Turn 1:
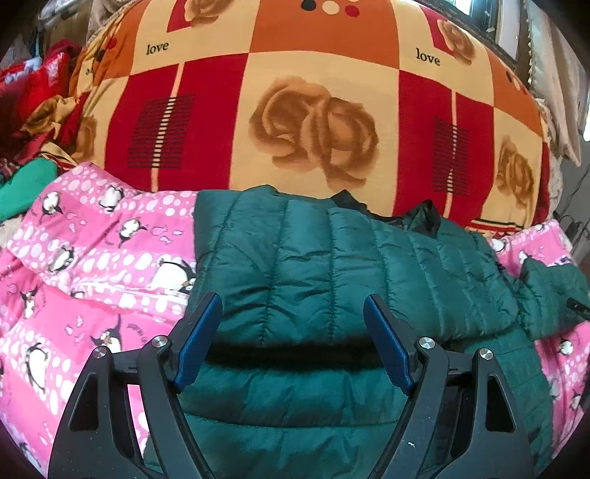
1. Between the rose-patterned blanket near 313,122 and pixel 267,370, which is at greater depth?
the rose-patterned blanket near 313,122
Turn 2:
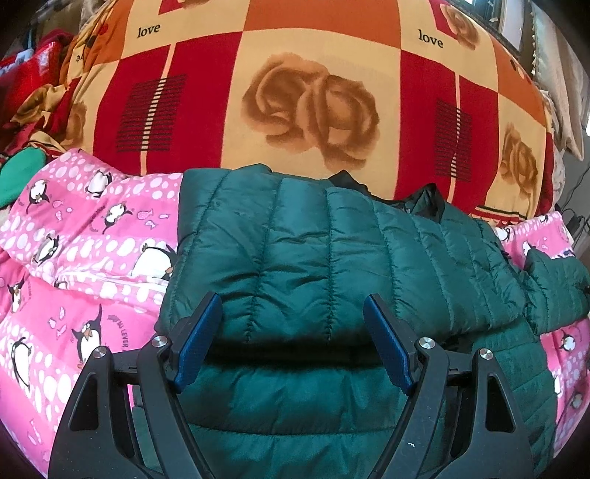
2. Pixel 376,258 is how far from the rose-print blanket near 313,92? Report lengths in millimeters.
roughly 260 millimeters
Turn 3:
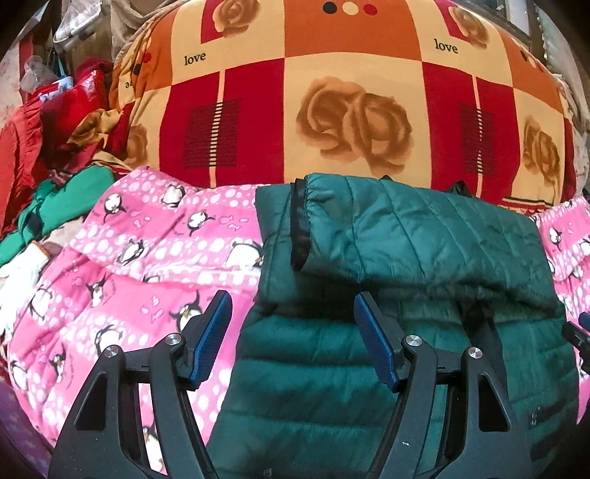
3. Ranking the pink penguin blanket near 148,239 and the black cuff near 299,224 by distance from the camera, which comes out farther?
the pink penguin blanket
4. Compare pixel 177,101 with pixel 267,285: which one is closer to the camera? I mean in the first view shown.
pixel 267,285
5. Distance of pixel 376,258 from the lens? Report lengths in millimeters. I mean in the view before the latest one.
roughly 163 millimeters
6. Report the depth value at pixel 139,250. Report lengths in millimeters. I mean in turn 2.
roughly 183 millimeters
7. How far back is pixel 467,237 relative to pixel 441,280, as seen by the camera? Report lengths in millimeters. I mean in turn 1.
roughly 104 millimeters
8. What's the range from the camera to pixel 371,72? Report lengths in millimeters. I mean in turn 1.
roughly 289 millimeters
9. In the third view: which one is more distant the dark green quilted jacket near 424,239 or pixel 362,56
pixel 362,56
